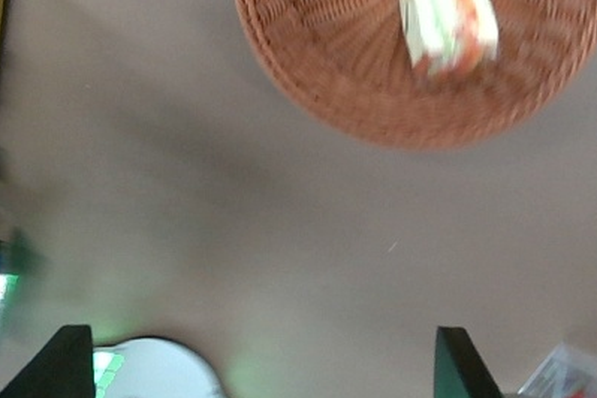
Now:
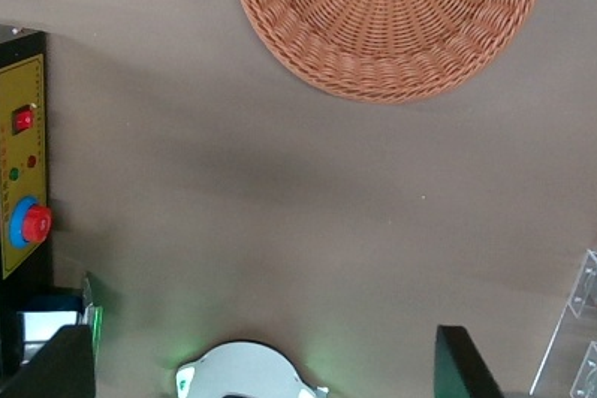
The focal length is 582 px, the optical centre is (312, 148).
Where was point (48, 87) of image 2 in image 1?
[6, 24]
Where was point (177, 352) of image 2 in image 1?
[95, 333]
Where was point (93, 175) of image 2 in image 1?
[40, 131]
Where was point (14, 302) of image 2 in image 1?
out of view
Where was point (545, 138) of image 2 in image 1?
[542, 221]
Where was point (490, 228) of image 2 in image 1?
[455, 297]
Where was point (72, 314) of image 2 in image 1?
out of view
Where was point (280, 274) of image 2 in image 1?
[220, 284]
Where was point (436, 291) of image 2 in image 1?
[381, 344]
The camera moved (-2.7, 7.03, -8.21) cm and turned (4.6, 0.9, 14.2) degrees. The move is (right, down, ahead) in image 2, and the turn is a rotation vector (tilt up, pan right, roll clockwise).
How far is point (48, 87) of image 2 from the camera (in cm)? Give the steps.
Same point in image 1: (6, 24)
Lens distortion: small
Without the rotation = (6, 24) rotated by (-4.6, -0.9, -14.2) degrees = (-18, 150)
Parallax in x = -18 - 48 = -66 px
Pixels from centre = -18 - 312 = -330 px
Depth = (focal length * move right - pixels from centre * move ahead) / parallax = (582 * (-2.7) - (-330) * (-8.21)) / (-66) = (-1571.4 - 2709.3) / (-66) = -4280.7 / (-66) = 64.9 cm
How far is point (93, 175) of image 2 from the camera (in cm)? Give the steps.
Same point in image 1: (40, 131)
Lens distortion: small
Without the rotation = (40, 131) rotated by (-4.6, -0.9, -14.2) degrees = (37, 247)
Parallax in y = 247 - 175 = 72 px
Pixels from centre = 247 - 148 = 99 px
Depth = (focal length * move down - pixels from centre * move ahead) / parallax = (582 * 7.03 - 99 * (-8.21)) / 72 = (4091.46 - (-812.79)) / 72 = 4904.25 / 72 = 68.1 cm
